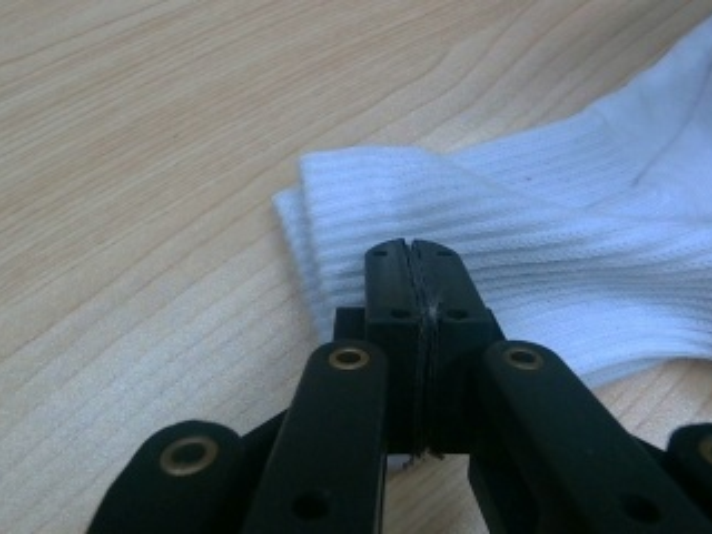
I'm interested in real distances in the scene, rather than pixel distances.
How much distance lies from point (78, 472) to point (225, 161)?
0.087m

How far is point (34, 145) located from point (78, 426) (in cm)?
8.9

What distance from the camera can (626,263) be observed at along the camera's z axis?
100 millimetres

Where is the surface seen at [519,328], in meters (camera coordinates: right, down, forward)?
(0.034, 0.013, 0.099)

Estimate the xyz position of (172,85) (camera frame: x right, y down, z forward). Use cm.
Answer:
(-5.9, -5.8, 15.5)

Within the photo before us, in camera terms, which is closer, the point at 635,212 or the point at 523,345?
the point at 523,345

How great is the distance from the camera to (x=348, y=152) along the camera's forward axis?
11.9 cm

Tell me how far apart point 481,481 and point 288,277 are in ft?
0.228

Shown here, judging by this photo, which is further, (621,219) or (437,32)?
(437,32)

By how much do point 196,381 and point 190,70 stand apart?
0.103m

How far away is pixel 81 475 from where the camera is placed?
0.106m

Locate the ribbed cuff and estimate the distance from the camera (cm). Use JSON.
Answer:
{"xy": [612, 243], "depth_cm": 10.0}

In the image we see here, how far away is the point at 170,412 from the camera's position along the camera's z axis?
11.1cm

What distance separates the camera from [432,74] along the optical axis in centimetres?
15.3

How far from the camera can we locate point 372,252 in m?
0.097

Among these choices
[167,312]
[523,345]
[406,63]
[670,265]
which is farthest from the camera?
[406,63]

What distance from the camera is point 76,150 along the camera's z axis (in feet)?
0.476

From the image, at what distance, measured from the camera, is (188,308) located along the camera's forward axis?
122mm
